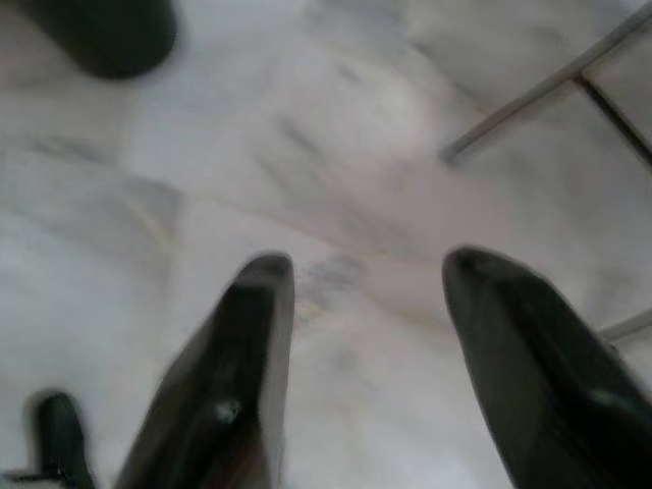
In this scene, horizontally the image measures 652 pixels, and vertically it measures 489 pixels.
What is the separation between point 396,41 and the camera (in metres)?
0.835

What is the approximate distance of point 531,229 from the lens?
79.5cm

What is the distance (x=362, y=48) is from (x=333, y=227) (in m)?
0.382

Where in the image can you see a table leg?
(532,97)

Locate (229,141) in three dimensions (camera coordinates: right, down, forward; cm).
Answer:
(-18.3, -19.7, 78.8)

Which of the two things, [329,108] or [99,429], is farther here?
[329,108]

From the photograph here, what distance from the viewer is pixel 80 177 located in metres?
0.781

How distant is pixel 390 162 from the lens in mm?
789

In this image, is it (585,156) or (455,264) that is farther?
(585,156)

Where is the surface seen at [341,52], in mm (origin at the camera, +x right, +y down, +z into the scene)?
(33, -385, 826)

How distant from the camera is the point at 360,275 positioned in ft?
2.359

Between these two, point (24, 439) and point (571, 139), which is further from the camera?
point (571, 139)

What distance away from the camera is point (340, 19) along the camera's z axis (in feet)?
2.752

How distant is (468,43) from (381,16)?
0.186 metres

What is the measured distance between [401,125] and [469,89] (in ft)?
0.534

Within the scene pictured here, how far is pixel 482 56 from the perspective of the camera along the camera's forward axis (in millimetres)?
839

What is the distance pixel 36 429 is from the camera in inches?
24.53

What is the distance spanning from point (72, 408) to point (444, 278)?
2.356 ft
